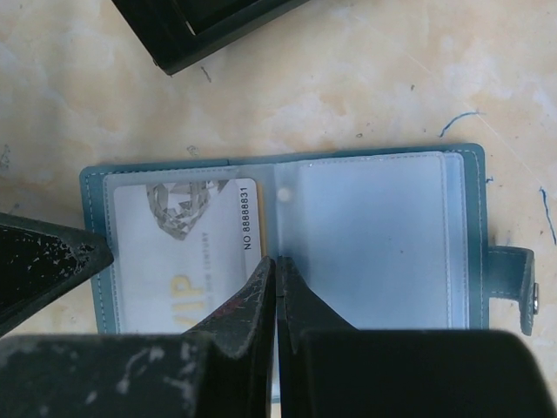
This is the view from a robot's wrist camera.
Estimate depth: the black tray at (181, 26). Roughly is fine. Roughly 0.12m.
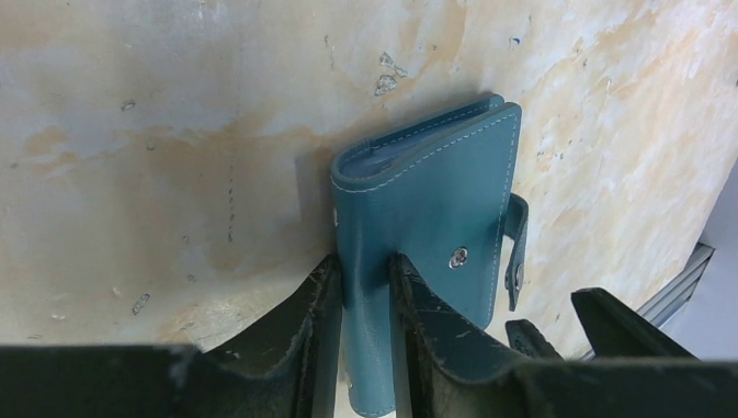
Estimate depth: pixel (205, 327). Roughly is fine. Roughly 0.13m.
